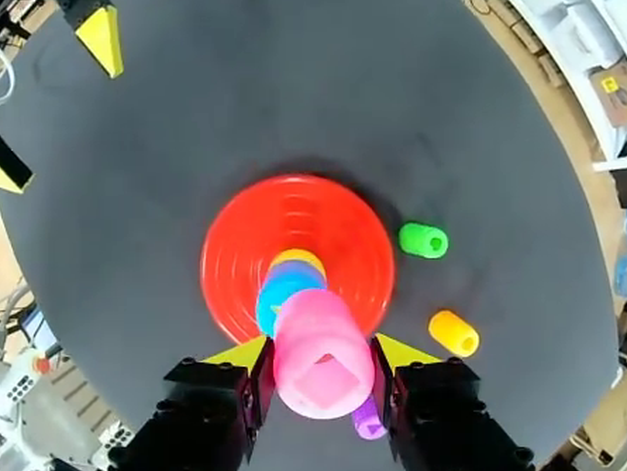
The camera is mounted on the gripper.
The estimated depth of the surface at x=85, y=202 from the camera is 255 millimetres.
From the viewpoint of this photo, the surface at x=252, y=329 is 245 millimetres away.
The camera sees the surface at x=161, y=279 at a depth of 264 millimetres.
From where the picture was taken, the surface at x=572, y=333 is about 283 millimetres away.
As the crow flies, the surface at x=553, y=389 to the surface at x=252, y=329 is 432 millimetres.
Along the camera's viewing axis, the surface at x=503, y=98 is 258 millimetres out.
